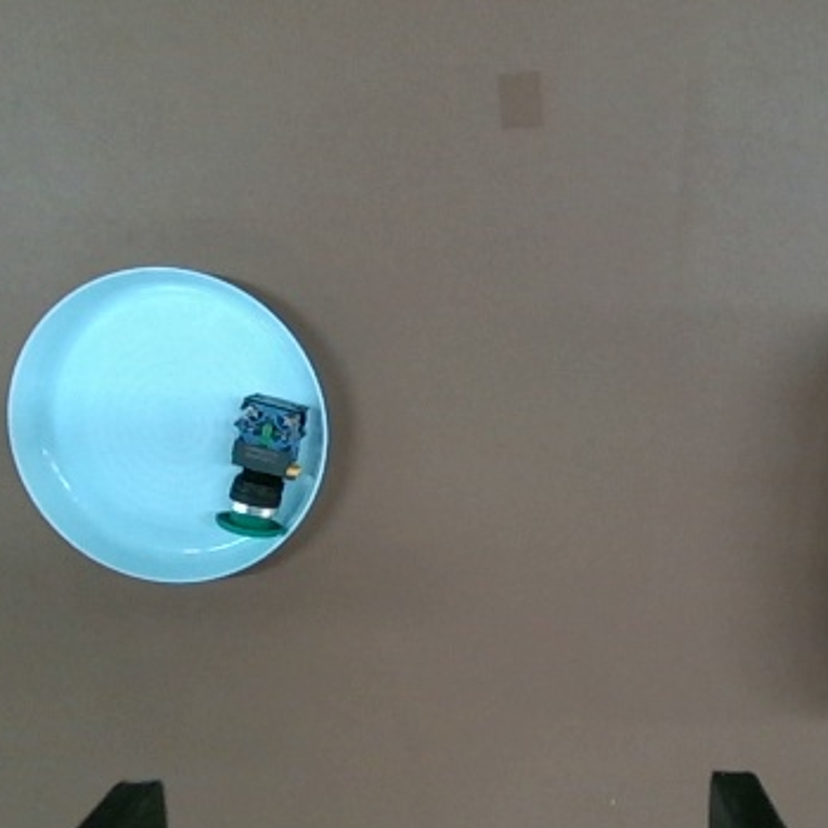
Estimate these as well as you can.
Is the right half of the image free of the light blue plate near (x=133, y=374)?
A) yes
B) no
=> A)
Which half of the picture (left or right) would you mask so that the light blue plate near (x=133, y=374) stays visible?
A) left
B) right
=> B)
